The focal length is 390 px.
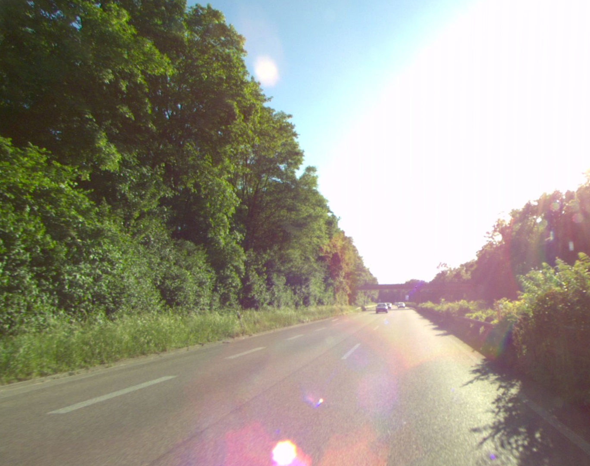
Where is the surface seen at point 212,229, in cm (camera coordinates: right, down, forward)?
(-549, -4, 3155)

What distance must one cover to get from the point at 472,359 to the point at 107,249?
46.3ft

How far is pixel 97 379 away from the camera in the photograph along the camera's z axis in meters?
10.7

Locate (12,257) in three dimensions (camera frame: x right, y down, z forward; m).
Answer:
(-7.33, 0.89, 13.21)

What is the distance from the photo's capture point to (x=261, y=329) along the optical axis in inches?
942

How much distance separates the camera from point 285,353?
46.3 feet

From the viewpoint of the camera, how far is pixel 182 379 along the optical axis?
9947mm

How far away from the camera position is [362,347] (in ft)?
45.5

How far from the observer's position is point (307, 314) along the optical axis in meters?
35.4

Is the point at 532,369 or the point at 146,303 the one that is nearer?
the point at 532,369

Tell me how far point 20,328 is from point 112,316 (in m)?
3.36

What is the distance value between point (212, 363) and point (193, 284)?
38.0 ft

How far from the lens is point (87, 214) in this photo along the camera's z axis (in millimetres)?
17695

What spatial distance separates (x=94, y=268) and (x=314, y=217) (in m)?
29.9

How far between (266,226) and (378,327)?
78.3 ft

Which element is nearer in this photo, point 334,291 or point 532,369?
point 532,369

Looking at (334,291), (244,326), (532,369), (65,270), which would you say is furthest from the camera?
(334,291)

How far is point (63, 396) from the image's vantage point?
8905 mm

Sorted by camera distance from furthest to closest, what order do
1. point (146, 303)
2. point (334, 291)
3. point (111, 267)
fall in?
1. point (334, 291)
2. point (146, 303)
3. point (111, 267)

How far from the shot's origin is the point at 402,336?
17743 millimetres

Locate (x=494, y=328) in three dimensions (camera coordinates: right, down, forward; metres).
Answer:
(6.29, 2.91, 11.12)

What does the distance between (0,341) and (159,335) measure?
397cm

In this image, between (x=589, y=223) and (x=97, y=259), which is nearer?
(x=97, y=259)
